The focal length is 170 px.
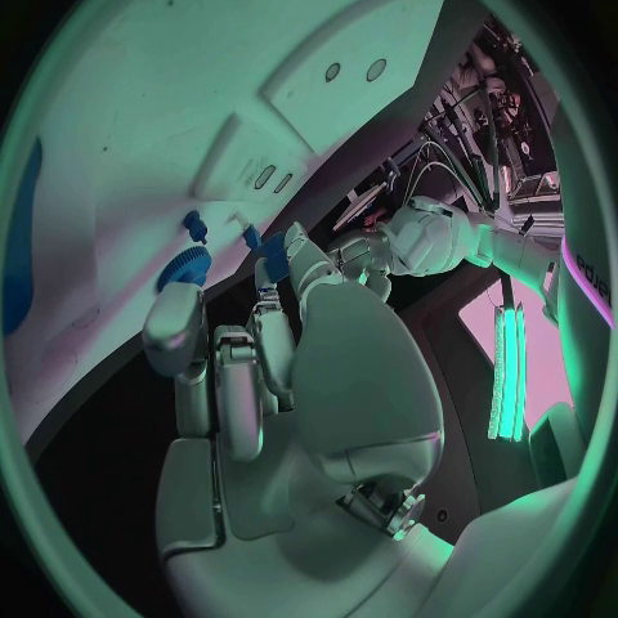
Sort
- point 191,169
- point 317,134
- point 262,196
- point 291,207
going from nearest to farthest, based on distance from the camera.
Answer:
point 191,169, point 317,134, point 262,196, point 291,207

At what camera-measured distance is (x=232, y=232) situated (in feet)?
0.609

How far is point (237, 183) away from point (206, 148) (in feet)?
0.127

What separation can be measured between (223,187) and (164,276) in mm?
86

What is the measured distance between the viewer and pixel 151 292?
128 mm

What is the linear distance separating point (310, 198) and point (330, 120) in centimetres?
20.0

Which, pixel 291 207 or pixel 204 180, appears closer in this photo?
pixel 204 180

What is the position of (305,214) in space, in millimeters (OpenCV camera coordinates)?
(4, -177, 385)

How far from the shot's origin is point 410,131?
31.9cm

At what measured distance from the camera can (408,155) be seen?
867mm

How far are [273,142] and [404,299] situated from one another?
302.9 centimetres

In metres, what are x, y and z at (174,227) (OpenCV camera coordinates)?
(-0.095, -0.048, 0.101)

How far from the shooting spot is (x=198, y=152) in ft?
0.232

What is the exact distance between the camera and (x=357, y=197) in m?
1.320

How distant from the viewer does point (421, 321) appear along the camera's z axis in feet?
6.875

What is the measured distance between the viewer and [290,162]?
0.138 metres

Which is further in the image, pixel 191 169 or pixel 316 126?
pixel 316 126

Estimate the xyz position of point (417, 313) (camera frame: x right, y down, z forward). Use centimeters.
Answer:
(170.7, 6.3, 227.4)

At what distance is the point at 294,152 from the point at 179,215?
0.106m

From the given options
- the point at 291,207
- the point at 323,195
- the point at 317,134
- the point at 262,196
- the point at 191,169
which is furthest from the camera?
the point at 323,195

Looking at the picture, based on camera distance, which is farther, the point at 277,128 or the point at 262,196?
the point at 262,196

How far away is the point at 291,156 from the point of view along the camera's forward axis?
134 mm

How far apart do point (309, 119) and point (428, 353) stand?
215.9 centimetres
